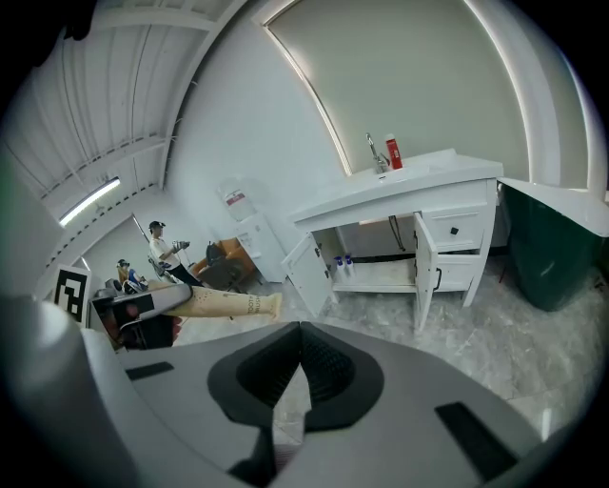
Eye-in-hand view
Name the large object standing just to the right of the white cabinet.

A dark green bin

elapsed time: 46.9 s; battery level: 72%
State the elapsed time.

46.9 s

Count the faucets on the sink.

One

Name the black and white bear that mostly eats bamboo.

Giant panda

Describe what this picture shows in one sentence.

A fisheye view past a gripper's dark jaws shows a white sink cabinet with its doors open, a green bin beside it, and people in the background of a white-walled room.

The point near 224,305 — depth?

Approximately 18 cm.

